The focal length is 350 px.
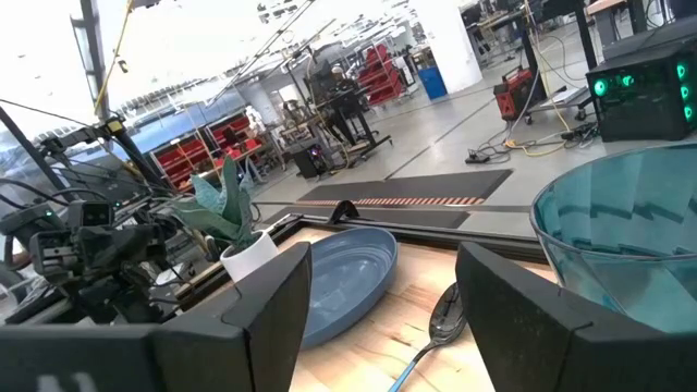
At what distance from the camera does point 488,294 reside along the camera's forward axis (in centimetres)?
8.5

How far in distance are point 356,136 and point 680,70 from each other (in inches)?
151.12

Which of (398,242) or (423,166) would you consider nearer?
(398,242)

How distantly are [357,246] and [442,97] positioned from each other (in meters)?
5.806

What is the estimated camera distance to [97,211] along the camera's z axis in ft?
1.814

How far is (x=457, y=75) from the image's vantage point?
5384 millimetres

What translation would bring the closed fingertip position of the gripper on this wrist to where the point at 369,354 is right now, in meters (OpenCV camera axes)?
(0.007, 0.140, 0.252)

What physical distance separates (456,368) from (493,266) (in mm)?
254

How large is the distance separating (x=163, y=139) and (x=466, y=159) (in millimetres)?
4015

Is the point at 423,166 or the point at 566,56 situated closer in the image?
the point at 423,166

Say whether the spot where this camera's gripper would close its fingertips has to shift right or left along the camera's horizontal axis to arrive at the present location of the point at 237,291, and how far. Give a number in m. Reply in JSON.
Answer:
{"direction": "left", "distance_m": 0.034}

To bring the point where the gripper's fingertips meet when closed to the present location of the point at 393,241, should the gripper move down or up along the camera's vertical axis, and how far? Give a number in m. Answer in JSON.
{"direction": "down", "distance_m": 0.039}

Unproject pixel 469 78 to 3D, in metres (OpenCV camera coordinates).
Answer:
(1.788, -1.841, 5.365)

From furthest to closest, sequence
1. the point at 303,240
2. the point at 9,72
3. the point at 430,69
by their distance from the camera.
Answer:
the point at 430,69, the point at 9,72, the point at 303,240

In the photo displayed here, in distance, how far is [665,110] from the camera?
2.488 meters

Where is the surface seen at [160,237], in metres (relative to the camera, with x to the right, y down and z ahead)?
(-0.332, 0.066, 0.606)

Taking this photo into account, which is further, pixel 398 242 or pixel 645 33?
pixel 645 33

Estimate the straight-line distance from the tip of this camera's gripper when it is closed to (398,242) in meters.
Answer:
0.449

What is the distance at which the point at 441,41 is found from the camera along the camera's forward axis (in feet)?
17.224

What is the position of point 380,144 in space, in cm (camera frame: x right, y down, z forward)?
(42.7, -84.5, 540.8)

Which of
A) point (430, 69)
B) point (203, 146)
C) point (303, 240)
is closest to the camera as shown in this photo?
point (303, 240)

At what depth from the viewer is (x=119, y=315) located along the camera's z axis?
64.7 centimetres

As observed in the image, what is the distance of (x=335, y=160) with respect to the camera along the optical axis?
5507 millimetres

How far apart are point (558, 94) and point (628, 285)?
4.259 meters

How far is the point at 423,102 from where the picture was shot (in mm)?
6110

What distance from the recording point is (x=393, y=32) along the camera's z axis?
543.4 centimetres

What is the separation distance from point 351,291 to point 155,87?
5.035 m
